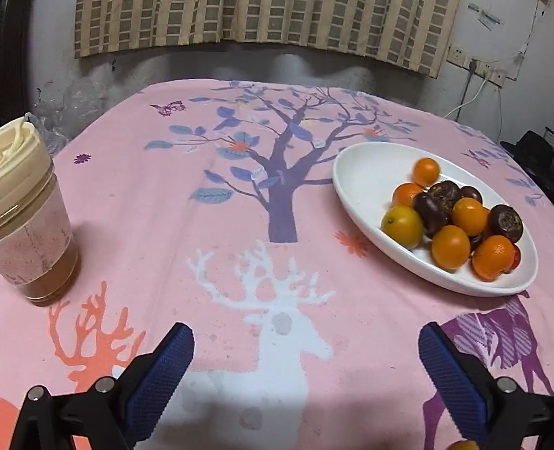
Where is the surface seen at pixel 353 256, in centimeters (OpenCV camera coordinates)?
(6.3, 2.6, 22.3)

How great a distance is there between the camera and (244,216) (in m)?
0.253

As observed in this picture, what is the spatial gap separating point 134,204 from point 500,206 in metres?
0.360

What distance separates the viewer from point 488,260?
0.638ft

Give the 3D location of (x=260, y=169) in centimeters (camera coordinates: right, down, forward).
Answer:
(-1.9, -6.3, 31.7)

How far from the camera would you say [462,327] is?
0.176 metres

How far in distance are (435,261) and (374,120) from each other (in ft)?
1.176

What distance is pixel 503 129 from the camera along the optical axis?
99.8 cm

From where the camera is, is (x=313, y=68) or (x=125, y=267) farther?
(x=313, y=68)

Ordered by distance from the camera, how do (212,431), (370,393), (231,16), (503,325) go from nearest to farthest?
(212,431) → (370,393) → (503,325) → (231,16)

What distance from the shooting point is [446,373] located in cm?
7.3

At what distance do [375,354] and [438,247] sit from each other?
10.9 cm

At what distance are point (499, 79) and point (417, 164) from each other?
116.0 centimetres

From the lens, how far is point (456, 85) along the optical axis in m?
0.924

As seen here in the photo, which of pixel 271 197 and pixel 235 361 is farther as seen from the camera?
pixel 271 197

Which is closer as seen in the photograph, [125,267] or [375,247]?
[125,267]

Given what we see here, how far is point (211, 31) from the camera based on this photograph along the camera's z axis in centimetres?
70.0

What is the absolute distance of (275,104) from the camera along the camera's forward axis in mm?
487

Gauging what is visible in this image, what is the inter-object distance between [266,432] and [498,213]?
0.270 metres

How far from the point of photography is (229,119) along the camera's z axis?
16.39 inches

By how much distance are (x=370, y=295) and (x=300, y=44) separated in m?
0.966

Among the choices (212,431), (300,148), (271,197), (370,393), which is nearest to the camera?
(212,431)

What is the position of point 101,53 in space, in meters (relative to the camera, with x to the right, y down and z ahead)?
(-0.747, -0.724, 0.846)
